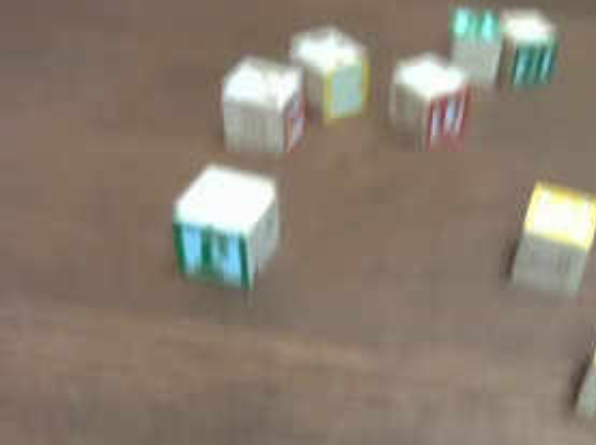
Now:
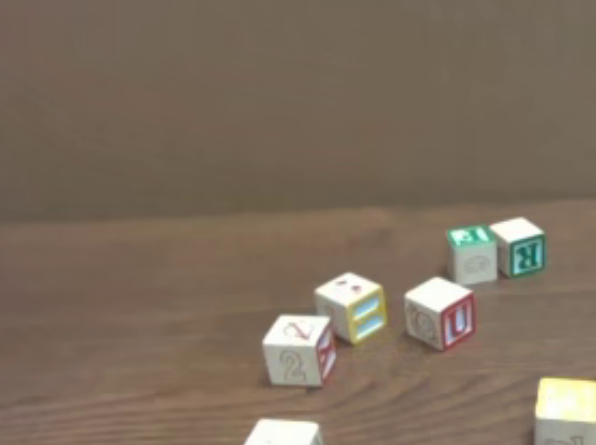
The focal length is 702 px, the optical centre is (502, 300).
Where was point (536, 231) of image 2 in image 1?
[548, 38]
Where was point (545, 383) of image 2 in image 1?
[540, 192]
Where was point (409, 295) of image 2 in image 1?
[398, 75]
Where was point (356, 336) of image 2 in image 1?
[330, 111]
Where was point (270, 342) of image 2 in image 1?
[230, 94]
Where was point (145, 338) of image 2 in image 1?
[81, 67]
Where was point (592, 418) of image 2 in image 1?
[585, 241]
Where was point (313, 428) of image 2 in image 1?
[269, 193]
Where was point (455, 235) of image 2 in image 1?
[458, 19]
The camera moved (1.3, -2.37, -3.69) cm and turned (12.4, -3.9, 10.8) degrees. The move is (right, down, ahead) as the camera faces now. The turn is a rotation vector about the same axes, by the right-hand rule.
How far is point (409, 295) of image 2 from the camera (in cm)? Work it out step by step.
Same point in image 1: (398, 75)
Lens distortion: small
Corrected for the turn = (398, 75) rotated by (-12.4, 3.9, -10.8) degrees = (425, 252)
Disparity in y = 252 - 295 = -43 px
Pixels from centre = 252 - 300 = -48 px
Depth = (focal length * move down - pixels from centre * move ahead) / disparity = (702 * (-2.37) - (-48) * (-3.69)) / (-43) = (-1663.74 - 177.12) / (-43) = -1840.86 / (-43) = 42.8 cm
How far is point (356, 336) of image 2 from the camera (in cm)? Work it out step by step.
Same point in image 1: (330, 111)
Lens distortion: small
Corrected for the turn = (330, 111) rotated by (-12.4, 3.9, -10.8) degrees = (367, 297)
Disparity in y = 297 - 336 = -39 px
Pixels from centre = 297 - 300 = -3 px
Depth = (focal length * move down - pixels from centre * move ahead) / disparity = (702 * (-2.37) - (-3) * (-3.69)) / (-39) = (-1663.74 - 11.07) / (-39) = -1674.81 / (-39) = 42.9 cm
